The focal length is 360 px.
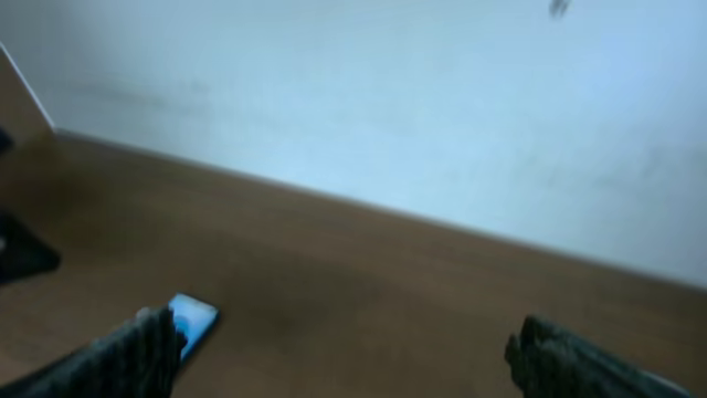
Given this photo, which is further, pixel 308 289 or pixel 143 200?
pixel 143 200

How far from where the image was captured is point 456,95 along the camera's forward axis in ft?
1.54

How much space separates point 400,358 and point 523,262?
0.803 ft

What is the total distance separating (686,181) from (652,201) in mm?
41

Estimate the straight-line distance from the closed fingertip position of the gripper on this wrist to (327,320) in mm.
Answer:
390

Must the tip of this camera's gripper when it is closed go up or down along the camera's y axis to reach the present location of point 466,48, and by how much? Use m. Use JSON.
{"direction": "up", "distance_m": 0.215}

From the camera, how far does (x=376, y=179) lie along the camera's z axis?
0.61 metres

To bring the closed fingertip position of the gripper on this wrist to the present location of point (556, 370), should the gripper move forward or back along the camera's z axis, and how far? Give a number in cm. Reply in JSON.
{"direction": "back", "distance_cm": 1.8}

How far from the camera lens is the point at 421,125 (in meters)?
0.51

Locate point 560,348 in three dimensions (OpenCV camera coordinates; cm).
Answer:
(4.5, 3.2, 7.6)

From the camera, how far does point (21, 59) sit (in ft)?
2.62

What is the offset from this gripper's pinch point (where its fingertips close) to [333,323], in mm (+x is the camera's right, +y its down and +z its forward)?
(-22, 126, 364)

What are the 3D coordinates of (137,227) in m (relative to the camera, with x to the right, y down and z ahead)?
(-0.364, 0.050, 0.609)

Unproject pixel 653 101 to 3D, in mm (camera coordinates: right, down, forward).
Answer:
(332, -106, 388)

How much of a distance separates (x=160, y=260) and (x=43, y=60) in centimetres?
58.2

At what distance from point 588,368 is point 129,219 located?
70.6cm

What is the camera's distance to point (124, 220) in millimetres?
625

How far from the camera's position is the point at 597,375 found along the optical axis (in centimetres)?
6.5

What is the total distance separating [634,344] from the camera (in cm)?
42.7

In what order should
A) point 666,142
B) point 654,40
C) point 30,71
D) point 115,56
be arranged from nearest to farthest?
point 654,40 → point 666,142 → point 115,56 → point 30,71

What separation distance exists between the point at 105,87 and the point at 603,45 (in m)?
0.86

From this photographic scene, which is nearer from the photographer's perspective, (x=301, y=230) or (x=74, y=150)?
(x=301, y=230)

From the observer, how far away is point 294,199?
2.164ft

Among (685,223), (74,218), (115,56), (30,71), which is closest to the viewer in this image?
(685,223)

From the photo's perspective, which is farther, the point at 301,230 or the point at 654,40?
the point at 301,230

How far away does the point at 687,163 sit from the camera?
41.0 centimetres

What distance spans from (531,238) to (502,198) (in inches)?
3.35
